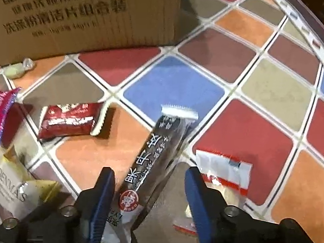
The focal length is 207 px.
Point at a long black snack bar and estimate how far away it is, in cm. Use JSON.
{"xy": [158, 157], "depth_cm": 12.8}
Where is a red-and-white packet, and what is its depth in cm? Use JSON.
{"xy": [223, 170], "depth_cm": 12.9}
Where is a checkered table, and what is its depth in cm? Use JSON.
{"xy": [263, 86], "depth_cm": 17.3}
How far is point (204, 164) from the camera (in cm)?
13.3
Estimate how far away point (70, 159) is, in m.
0.146
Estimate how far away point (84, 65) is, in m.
0.199
